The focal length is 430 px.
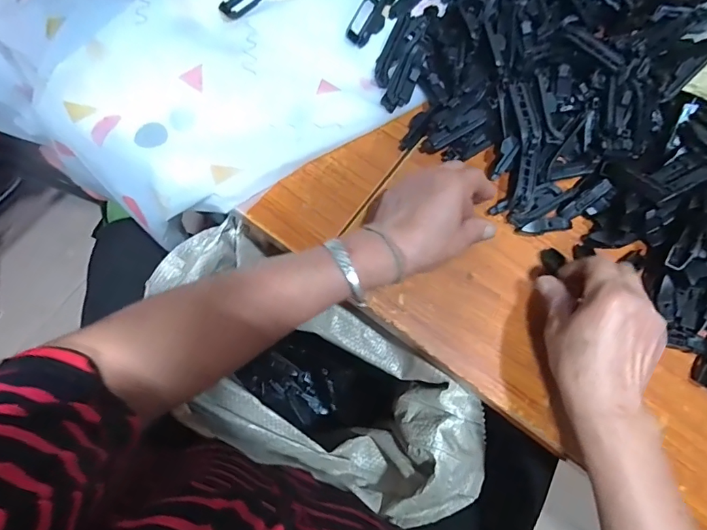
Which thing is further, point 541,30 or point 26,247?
point 26,247

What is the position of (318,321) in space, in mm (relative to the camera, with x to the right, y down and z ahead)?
(-40, 64, 483)

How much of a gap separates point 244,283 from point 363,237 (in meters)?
0.10

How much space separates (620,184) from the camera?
1.345 ft

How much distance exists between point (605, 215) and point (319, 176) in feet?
0.91

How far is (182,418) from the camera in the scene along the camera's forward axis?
0.41 m

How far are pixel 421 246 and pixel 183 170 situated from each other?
24.4 cm

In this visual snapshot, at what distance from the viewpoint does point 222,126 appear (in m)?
0.43

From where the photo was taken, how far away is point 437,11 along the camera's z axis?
1.544 feet

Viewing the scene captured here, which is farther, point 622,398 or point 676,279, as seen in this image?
point 676,279

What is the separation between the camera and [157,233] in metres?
0.47

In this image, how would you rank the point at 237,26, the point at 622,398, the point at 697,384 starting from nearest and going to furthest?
the point at 622,398
the point at 697,384
the point at 237,26

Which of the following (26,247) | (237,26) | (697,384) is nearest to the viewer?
(697,384)

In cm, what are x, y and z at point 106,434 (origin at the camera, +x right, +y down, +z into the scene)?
(-14.3, 9.8, 24.9)

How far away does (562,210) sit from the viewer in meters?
0.43

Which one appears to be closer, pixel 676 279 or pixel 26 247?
pixel 676 279

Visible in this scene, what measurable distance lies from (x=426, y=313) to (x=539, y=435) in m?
0.15

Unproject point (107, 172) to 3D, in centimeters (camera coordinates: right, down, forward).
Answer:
(-24.9, -9.3, 44.5)

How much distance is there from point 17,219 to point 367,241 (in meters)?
1.02

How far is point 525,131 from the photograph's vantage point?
40.0cm

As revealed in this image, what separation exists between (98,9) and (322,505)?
51.3 centimetres

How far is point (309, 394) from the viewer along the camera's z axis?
2.250 ft

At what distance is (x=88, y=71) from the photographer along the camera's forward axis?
43.2 centimetres
